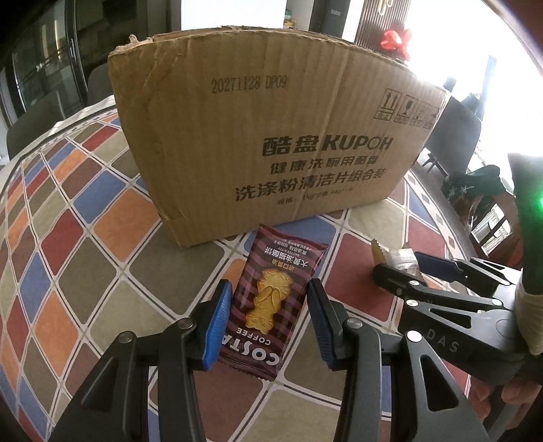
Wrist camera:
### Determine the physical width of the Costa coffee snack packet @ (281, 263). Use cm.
4 cm

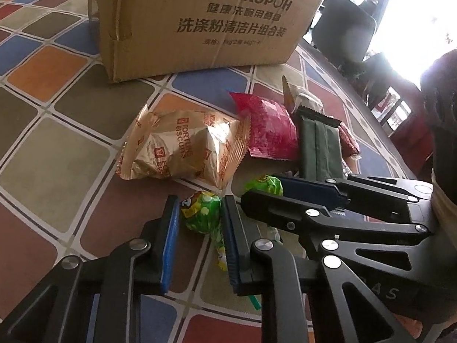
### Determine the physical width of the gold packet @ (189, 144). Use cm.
4 cm

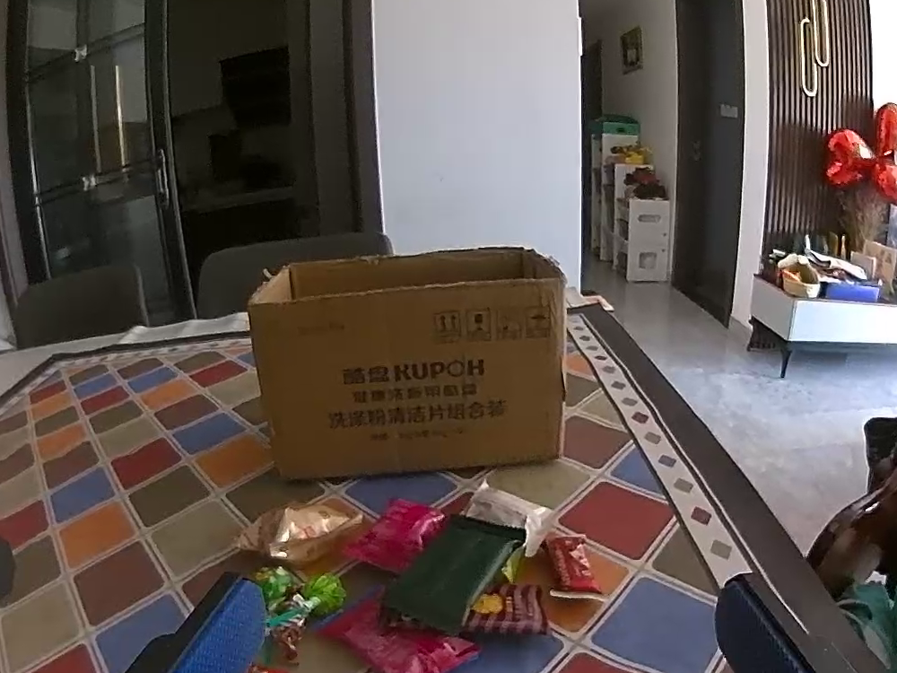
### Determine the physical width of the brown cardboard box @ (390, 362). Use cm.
22 cm

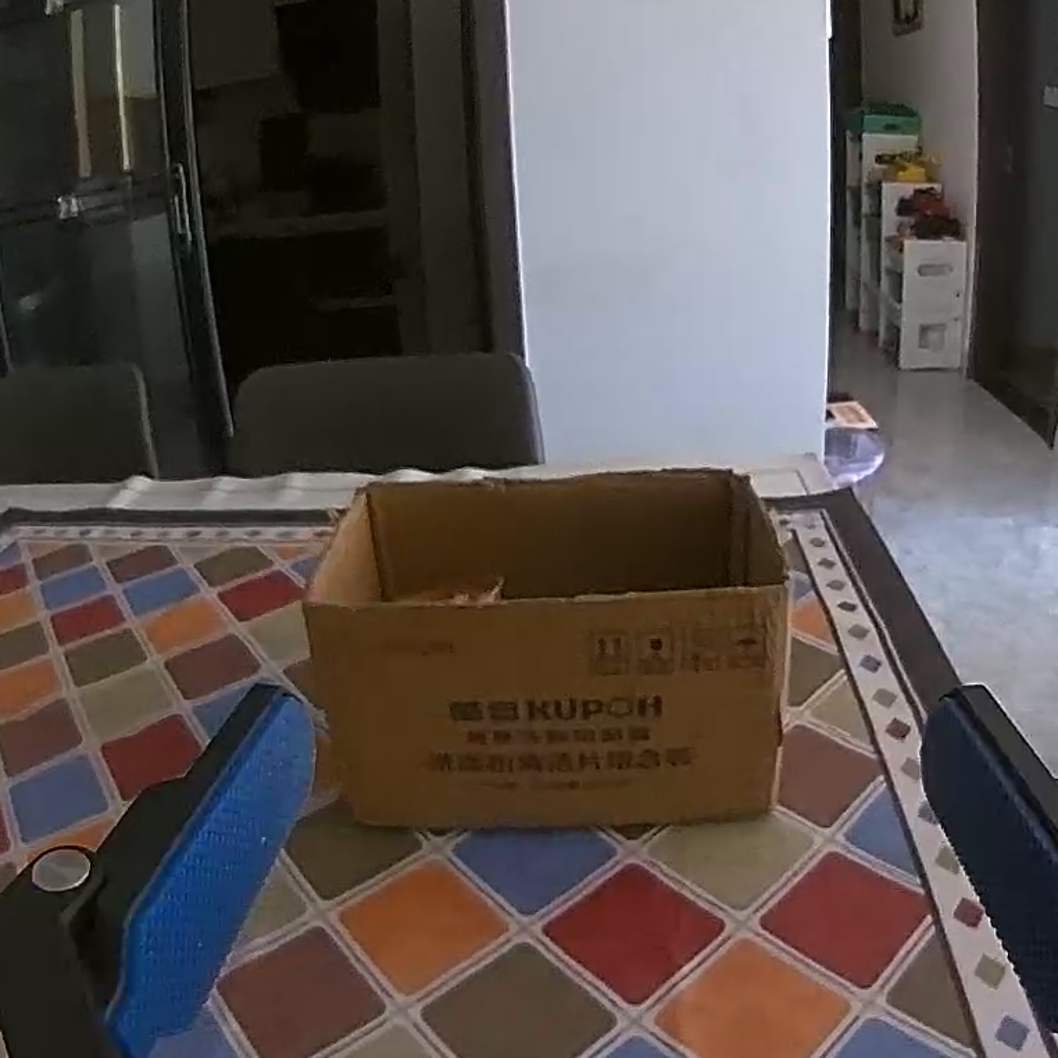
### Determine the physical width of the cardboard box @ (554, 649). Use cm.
23 cm

